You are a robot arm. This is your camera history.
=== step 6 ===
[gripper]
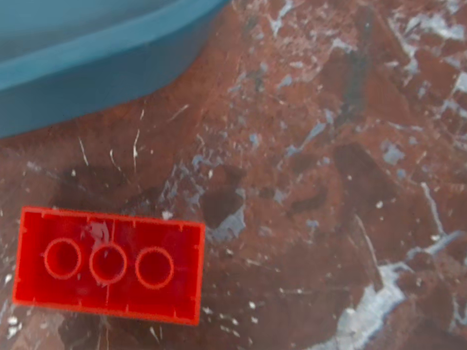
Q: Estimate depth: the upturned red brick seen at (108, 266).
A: 11.2 centimeters
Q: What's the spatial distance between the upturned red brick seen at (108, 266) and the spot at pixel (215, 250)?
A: 4.5 centimeters
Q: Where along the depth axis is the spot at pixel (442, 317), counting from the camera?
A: 15.6 centimeters
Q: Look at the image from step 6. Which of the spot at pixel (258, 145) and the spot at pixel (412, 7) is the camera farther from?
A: the spot at pixel (412, 7)
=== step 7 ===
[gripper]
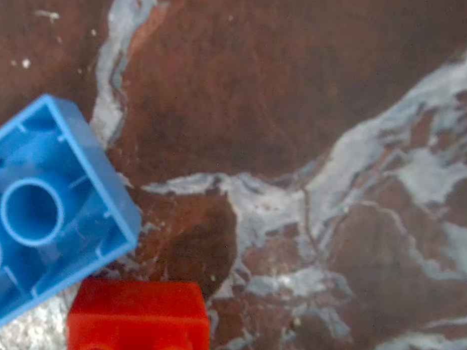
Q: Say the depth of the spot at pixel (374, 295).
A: 10.1 centimeters
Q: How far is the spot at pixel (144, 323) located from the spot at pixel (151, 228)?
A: 2.4 centimeters
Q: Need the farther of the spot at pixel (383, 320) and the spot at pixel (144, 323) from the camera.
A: the spot at pixel (383, 320)
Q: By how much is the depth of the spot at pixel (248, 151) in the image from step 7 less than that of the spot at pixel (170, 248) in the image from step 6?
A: 2.8 centimeters
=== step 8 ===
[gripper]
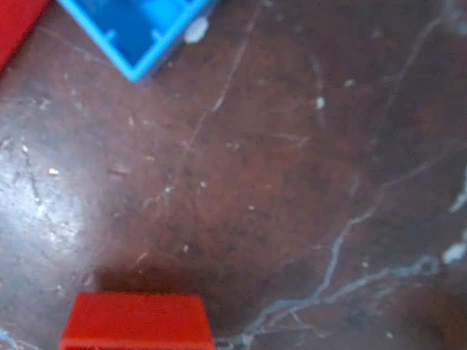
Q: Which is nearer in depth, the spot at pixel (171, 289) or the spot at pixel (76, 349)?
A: the spot at pixel (76, 349)
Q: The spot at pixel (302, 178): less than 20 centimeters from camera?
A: yes
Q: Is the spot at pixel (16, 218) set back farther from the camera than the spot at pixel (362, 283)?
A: no
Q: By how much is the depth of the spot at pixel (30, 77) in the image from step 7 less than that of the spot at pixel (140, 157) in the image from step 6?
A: 6.1 centimeters
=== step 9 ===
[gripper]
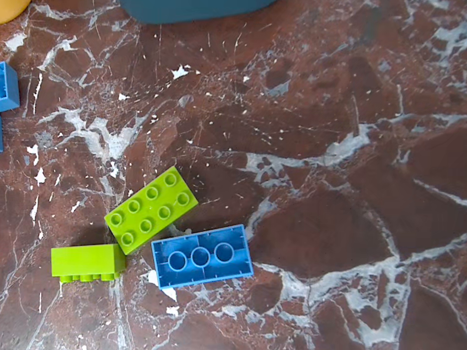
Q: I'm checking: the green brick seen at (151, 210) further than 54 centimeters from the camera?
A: no
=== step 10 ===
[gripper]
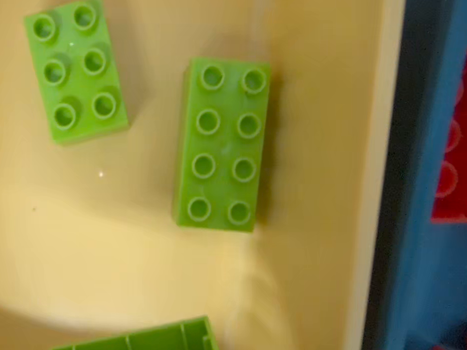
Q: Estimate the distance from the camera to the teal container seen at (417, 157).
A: 11.6 centimeters
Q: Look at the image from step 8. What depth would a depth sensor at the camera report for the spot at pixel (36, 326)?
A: 8.4 centimeters
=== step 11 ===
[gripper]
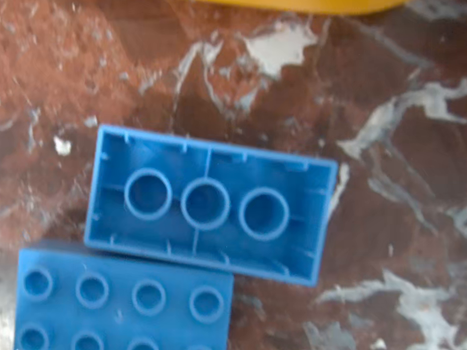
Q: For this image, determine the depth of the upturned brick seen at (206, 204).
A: 9.8 centimeters
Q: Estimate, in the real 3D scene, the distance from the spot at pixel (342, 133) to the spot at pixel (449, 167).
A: 3.5 centimeters
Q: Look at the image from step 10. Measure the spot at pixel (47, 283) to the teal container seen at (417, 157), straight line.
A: 14.6 centimeters
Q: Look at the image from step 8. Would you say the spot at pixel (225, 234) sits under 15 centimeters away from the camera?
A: yes
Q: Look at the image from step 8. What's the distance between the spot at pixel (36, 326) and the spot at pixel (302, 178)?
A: 8.2 centimeters
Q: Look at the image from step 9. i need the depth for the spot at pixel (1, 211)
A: 24.9 centimeters
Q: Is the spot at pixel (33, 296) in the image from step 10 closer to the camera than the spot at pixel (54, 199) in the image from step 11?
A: no
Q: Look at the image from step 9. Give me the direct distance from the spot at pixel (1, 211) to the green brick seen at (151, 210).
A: 13.8 centimeters
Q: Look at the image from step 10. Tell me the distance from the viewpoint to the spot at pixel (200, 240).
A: 15.9 centimeters
